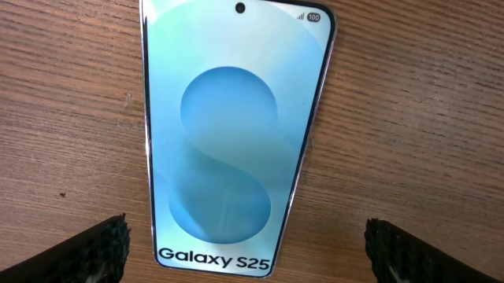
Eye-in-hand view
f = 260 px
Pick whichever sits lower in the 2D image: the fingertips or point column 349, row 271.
point column 349, row 271
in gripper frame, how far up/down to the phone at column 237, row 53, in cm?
up 6 cm
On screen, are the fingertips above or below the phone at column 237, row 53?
below
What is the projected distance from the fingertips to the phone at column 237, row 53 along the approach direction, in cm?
3 cm
